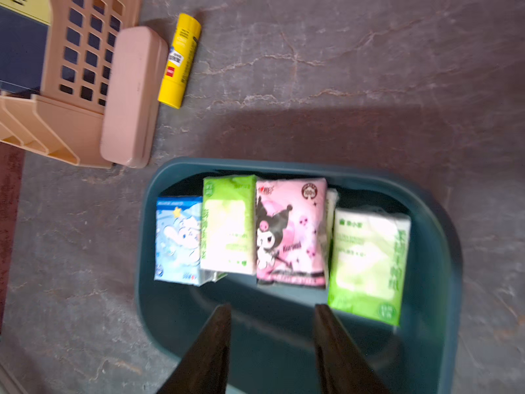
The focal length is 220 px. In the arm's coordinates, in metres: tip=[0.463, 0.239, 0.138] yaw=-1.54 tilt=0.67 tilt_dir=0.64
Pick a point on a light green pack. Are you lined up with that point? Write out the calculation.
Light green pack: pixel (370, 248)
Spot straight below the gripper: (307, 278)
Offset right in the image: about 0.040 m
Offset up in the image: about 0.019 m
Image right, in the arm's axes = (cos(yaw), sin(yaw)) = (cos(-1.54), sin(-1.54)) = (0.031, -1.000)
Image up, in the arm's axes = (-sin(yaw), cos(yaw)) = (1.000, 0.031)
Move = offset right * image right + offset up * image up = 0.040 * (0.031, -1.000) + 0.019 * (1.000, 0.031) = (0.020, -0.039) m
Target = tip + move = (0.463, 0.239) + (0.020, -0.039) = (0.483, 0.200) m
Distance to move = sqrt(0.020^2 + (-0.039)^2) = 0.044 m
Lined up (within 0.02 m)? 0.044 >= 0.02, so no
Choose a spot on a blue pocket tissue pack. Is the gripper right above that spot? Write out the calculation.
Blue pocket tissue pack: pixel (178, 238)
Spot straight below the gripper: (307, 278)
Offset right in the image: about -0.116 m
Offset up in the image: about 0.020 m
Image right, in the arm's axes = (cos(yaw), sin(yaw)) = (cos(-1.54), sin(-1.54)) = (0.031, -1.000)
Image up, in the arm's axes = (-sin(yaw), cos(yaw)) = (1.000, 0.031)
Move = offset right * image right + offset up * image up = -0.116 * (0.031, -1.000) + 0.020 * (1.000, 0.031) = (0.016, 0.117) m
Target = tip + move = (0.463, 0.239) + (0.016, 0.117) = (0.479, 0.356) m
Distance to move = sqrt(0.016^2 + 0.117^2) = 0.118 m
Lined up (within 0.02 m)? 0.118 >= 0.02, so no
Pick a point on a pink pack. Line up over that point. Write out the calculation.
Pink pack: pixel (291, 200)
Spot straight below the gripper: (307, 278)
Offset right in the image: about -0.010 m
Offset up in the image: about 0.050 m
Image right, in the arm's axes = (cos(yaw), sin(yaw)) = (cos(-1.54), sin(-1.54)) = (0.031, -1.000)
Image up, in the arm's axes = (-sin(yaw), cos(yaw)) = (1.000, 0.031)
Move = offset right * image right + offset up * image up = -0.010 * (0.031, -1.000) + 0.050 * (1.000, 0.031) = (0.050, 0.012) m
Target = tip + move = (0.463, 0.239) + (0.050, 0.012) = (0.513, 0.251) m
Distance to move = sqrt(0.050^2 + 0.012^2) = 0.051 m
Lined up already (within 0.02 m)? 0.051 >= 0.02, so no
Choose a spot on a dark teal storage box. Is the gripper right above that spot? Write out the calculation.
Dark teal storage box: pixel (409, 353)
Spot straight below the gripper: (307, 278)
Offset right in the image: about 0.064 m
Offset up in the image: about -0.053 m
Image right, in the arm's axes = (cos(yaw), sin(yaw)) = (cos(-1.54), sin(-1.54)) = (0.031, -1.000)
Image up, in the arm's axes = (-sin(yaw), cos(yaw)) = (1.000, 0.031)
Move = offset right * image right + offset up * image up = 0.064 * (0.031, -1.000) + (-0.053) * (1.000, 0.031) = (-0.051, -0.066) m
Target = tip + move = (0.463, 0.239) + (-0.051, -0.066) = (0.412, 0.173) m
Distance to move = sqrt((-0.051)^2 + (-0.066)^2) = 0.083 m
Lined up (within 0.02 m)? 0.083 >= 0.02, so no
